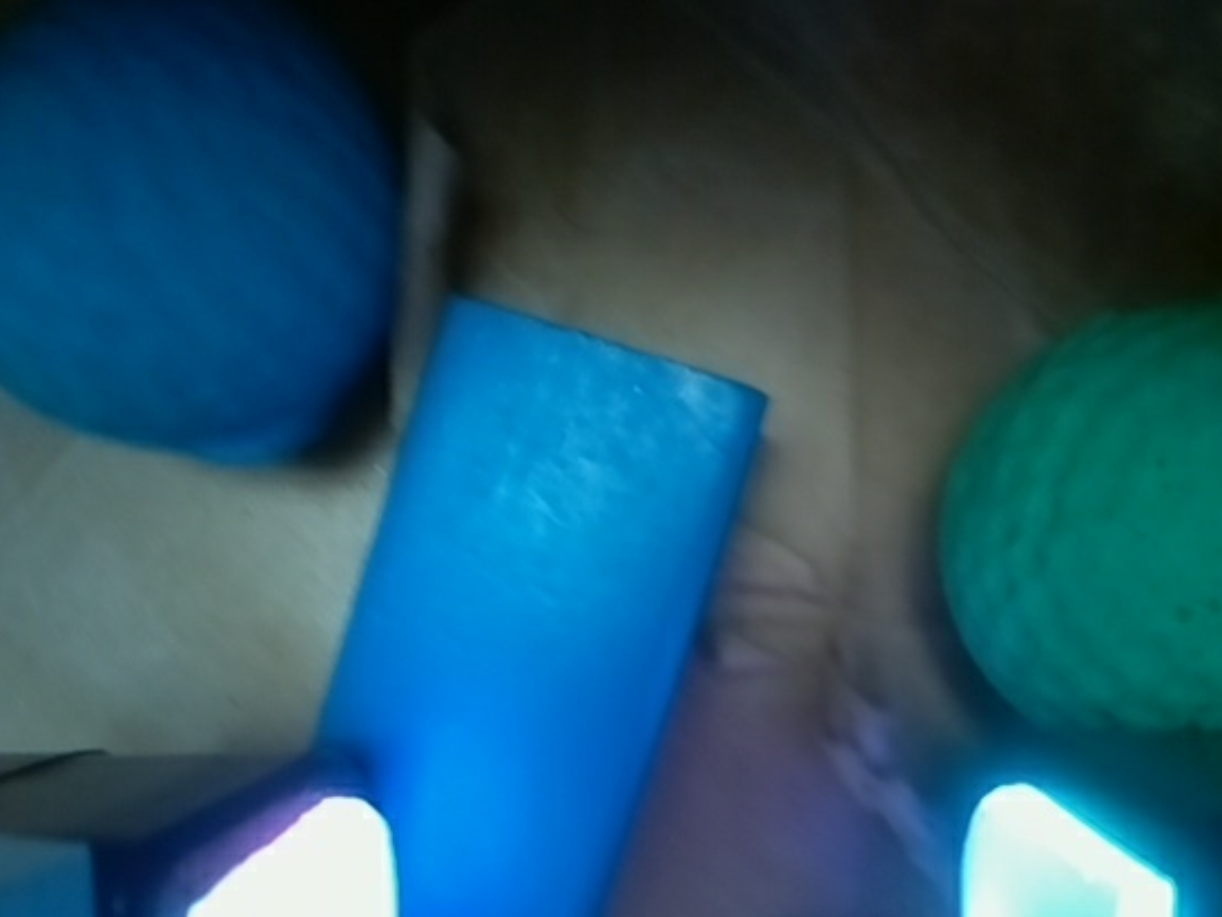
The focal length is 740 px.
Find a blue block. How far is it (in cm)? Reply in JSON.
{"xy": [540, 670], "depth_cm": 8.8}
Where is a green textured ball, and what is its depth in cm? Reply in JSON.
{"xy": [1176, 523], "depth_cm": 7.8}
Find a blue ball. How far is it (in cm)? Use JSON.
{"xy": [175, 221], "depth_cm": 7.7}
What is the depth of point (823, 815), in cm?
10.9
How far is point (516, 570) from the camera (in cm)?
8.8
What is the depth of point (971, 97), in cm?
10.9
